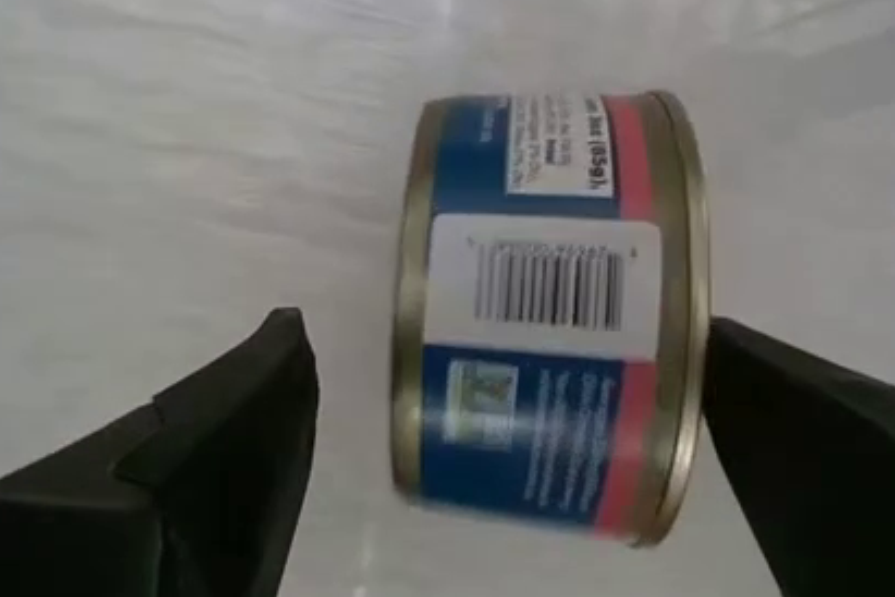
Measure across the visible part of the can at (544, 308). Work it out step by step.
True size ~ 4.2 cm
Opposite edges: (397, 296), (705, 323)
Apparent size = sqrt((705 - 397)**2 + (323 - 296)**2) = 309 px
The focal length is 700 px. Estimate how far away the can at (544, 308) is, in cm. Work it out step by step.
Distance = focal length * true size / apparent size = 700 * 4.2 / 309 = 9.5 cm
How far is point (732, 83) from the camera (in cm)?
18.3
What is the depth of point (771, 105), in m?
0.183
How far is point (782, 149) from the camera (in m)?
0.185
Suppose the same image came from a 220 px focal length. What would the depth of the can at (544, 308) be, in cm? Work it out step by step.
Distance = focal length * true size / apparent size = 220 * 4.2 / 309 = 3.0 cm
